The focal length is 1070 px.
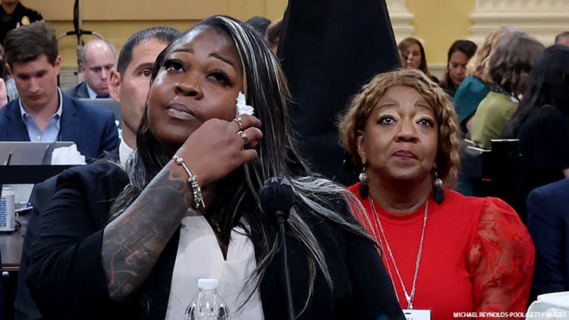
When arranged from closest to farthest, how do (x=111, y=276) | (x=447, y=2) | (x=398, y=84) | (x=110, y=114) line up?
1. (x=111, y=276)
2. (x=398, y=84)
3. (x=110, y=114)
4. (x=447, y=2)

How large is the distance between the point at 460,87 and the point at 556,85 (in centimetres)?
224

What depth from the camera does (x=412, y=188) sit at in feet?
10.2

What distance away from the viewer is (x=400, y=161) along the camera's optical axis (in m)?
3.08

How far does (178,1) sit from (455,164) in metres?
7.15

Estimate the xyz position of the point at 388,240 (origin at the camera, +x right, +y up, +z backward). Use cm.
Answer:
(30, -23, -307)

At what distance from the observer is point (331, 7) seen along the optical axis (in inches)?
108

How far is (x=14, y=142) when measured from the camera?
451cm

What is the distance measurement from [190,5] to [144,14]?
44 centimetres

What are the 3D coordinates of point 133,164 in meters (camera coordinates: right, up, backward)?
(-0.30, -0.01, -2.12)

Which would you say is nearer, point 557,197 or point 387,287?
point 387,287

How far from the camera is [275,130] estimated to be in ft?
6.89

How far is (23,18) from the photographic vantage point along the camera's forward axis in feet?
30.6

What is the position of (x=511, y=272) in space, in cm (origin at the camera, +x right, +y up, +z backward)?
(64, -32, -301)

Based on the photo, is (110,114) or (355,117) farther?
(110,114)

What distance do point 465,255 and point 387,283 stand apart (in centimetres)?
101

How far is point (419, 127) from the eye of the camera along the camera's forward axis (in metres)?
3.09

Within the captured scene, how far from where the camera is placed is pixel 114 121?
17.6 ft

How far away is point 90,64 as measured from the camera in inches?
304

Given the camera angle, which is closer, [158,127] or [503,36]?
[158,127]

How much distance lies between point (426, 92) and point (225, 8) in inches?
278

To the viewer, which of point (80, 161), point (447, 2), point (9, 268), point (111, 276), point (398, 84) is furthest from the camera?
point (447, 2)

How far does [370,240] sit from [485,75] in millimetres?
3817
